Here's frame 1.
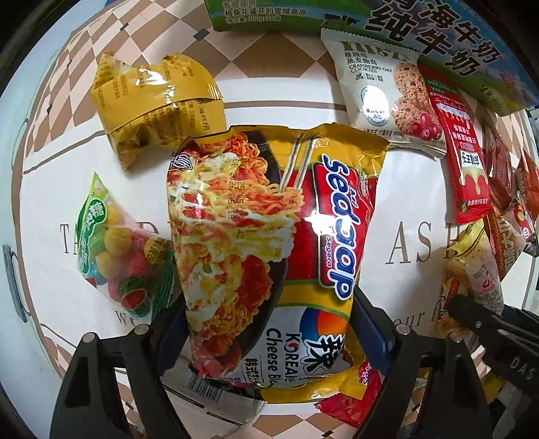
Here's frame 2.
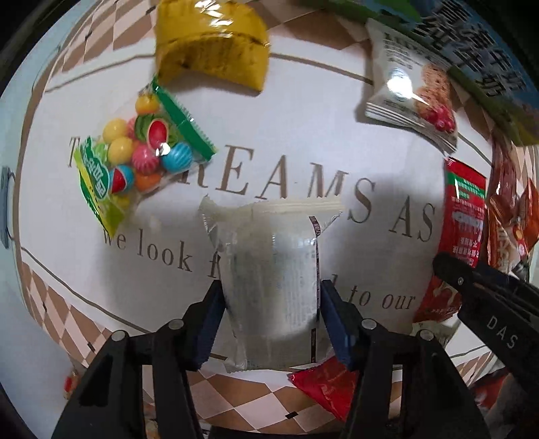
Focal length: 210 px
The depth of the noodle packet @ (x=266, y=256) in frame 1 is 86 mm.
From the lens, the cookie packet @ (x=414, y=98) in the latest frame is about 97 mm away.
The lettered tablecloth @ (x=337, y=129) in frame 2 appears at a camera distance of 118 mm.
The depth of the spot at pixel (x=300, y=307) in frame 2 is 96 mm.
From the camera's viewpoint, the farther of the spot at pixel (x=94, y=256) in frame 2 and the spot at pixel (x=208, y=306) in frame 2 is the spot at pixel (x=94, y=256) in frame 2.
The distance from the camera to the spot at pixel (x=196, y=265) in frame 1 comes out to 86 mm.
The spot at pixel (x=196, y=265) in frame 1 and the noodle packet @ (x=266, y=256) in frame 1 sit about 31 mm from each other.
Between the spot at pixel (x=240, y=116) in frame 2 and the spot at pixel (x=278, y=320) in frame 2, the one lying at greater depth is the spot at pixel (x=240, y=116) in frame 2.
